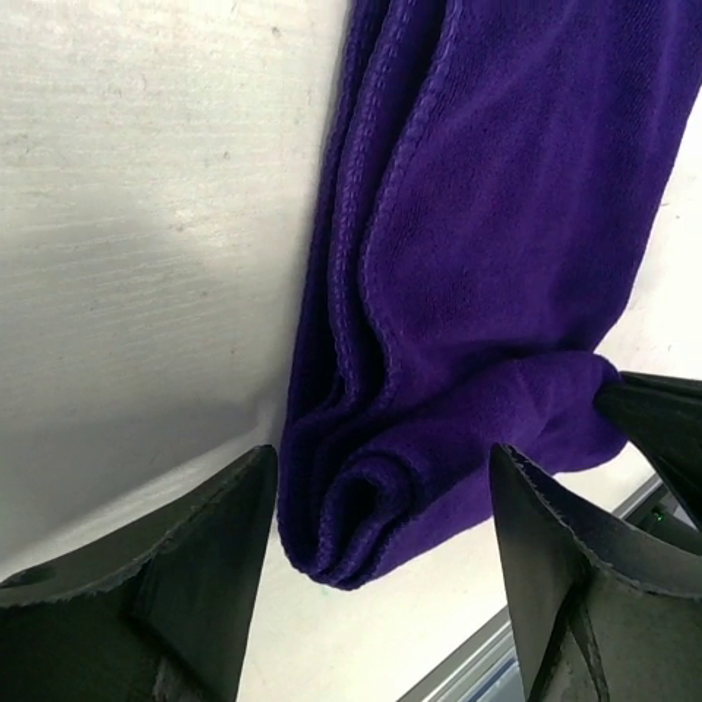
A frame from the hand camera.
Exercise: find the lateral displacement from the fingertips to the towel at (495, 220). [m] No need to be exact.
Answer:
right: 0.03 meters
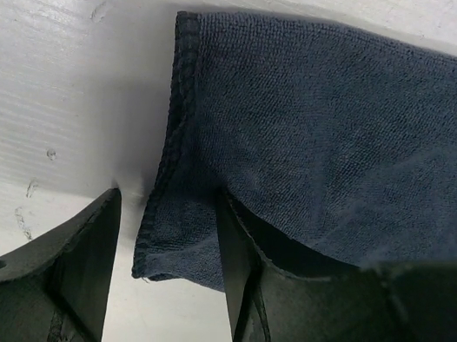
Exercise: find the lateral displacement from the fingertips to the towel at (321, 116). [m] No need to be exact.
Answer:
right: 0.06 meters
